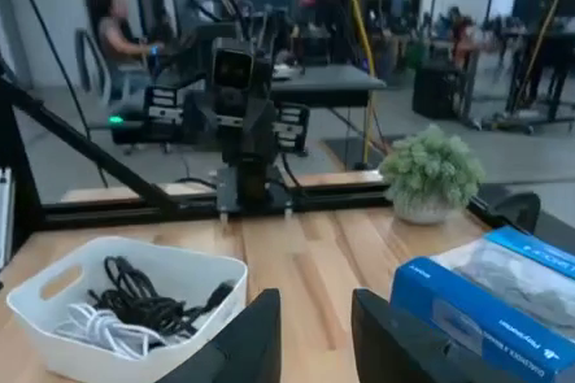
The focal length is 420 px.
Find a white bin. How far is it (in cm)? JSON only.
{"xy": [187, 273], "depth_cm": 45.7}
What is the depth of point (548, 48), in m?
3.567
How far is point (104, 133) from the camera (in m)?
1.054
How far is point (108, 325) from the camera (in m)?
0.389
